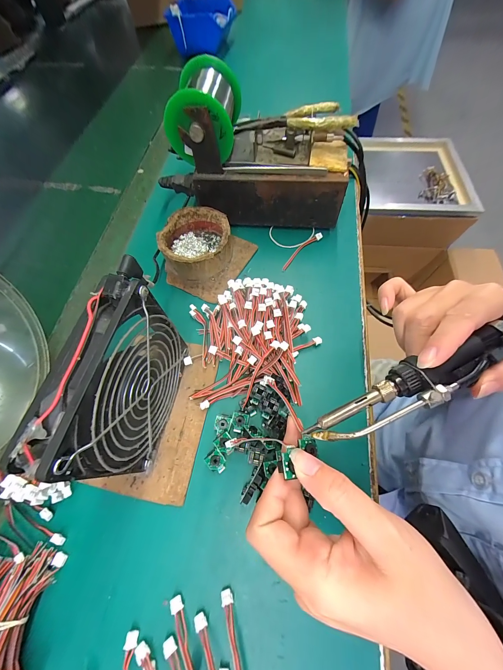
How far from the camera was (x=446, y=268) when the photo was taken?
104.4 centimetres

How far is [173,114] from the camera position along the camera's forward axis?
245 millimetres

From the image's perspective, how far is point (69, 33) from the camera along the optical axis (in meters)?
0.712

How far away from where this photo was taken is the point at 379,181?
3.360 ft

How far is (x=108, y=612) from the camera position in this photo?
0.188 meters

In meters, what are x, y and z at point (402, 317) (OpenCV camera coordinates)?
(0.113, -0.013, 0.191)

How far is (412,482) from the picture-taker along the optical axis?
24.3cm

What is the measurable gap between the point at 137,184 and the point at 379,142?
1.106 metres

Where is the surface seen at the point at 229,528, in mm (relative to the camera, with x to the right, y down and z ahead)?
(-18, 157, 207)

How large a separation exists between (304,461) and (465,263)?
49.67 inches

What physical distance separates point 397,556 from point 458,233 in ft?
3.757

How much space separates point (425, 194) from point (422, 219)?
12.9 cm

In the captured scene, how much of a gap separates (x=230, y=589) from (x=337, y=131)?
441 mm

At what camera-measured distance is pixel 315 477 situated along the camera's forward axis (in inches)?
5.36

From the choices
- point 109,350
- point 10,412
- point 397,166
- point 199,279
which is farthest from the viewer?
point 397,166

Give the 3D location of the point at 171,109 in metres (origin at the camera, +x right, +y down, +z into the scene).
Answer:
(-0.076, -0.214, 0.242)

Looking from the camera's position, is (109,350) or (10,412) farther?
(10,412)

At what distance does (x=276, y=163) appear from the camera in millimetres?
298

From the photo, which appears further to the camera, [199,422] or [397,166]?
[397,166]

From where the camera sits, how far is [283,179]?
28.8 centimetres

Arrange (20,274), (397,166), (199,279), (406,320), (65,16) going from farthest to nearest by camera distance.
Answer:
1. (397,166)
2. (65,16)
3. (20,274)
4. (199,279)
5. (406,320)

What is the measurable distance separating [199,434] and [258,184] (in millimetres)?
278

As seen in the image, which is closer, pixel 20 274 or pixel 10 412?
pixel 10 412
